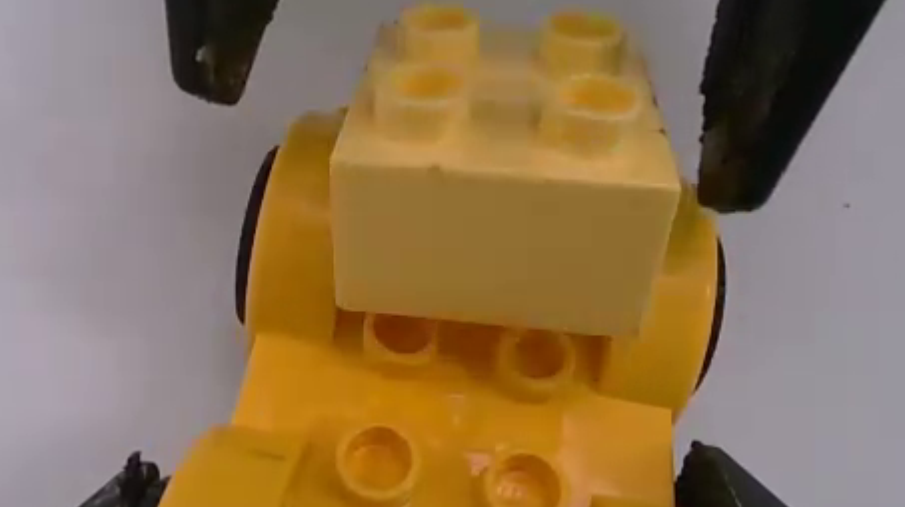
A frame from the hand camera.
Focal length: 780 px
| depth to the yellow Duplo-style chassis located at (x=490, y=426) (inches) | 3.6 |
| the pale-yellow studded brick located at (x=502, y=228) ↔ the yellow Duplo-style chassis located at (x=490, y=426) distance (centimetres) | 2.7 |
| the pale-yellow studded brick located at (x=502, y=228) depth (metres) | 0.078 |
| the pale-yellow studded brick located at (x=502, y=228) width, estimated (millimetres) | 33 |
